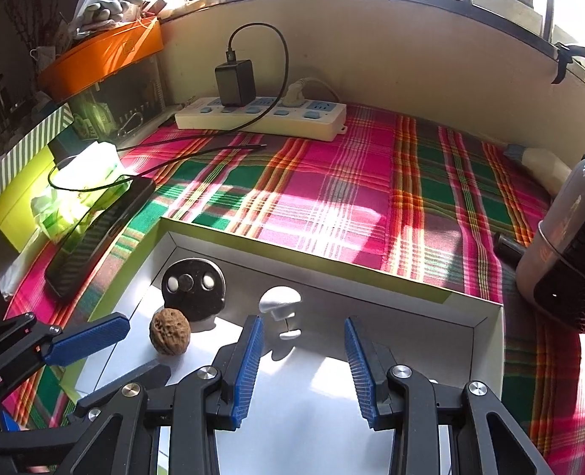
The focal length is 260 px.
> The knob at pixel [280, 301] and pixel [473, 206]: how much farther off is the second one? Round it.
8 cm.
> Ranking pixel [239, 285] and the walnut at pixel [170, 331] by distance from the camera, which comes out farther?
Pixel [239, 285].
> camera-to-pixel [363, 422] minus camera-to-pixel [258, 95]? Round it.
-30 cm.
